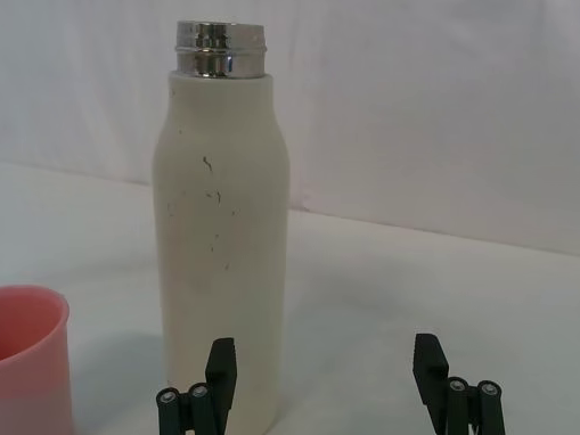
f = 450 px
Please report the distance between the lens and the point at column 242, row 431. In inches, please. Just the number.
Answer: 10.1
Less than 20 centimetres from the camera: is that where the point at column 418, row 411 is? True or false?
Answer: False.
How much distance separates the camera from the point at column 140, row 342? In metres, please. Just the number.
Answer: 0.343
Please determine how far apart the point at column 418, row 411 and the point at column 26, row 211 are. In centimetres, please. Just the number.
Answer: 50.2
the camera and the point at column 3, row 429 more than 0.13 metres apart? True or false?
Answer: True.
